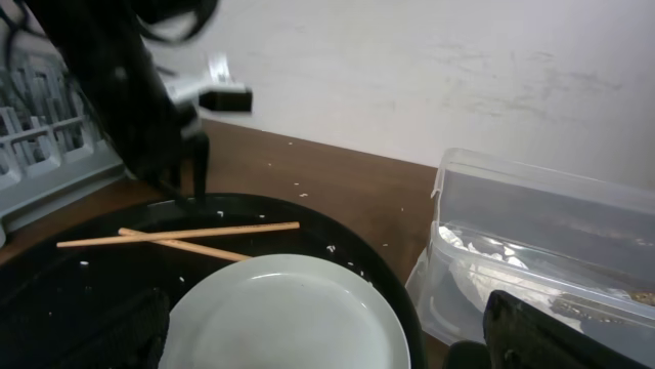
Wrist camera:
With depth held fixed, what translation aligns the gripper with the plate @ 285,312? Give it in meters. Return JSON. Positive means right and up.
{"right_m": -0.035, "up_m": -0.150}

How far does the hand need to go straight ahead to be even with the wooden chopstick @ 160,236? Give it in meters. Return JSON.
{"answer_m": 0.222}

How far ahead, along the approach direction, is the plate @ 285,312 from the gripper fingers? Give it in meters. Return JSON.
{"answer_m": 0.144}

How far to the side of the end effector does the wooden chopstick @ 160,236 lie? Give it in meters. Return JSON. Count right as positive.
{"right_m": -0.175}

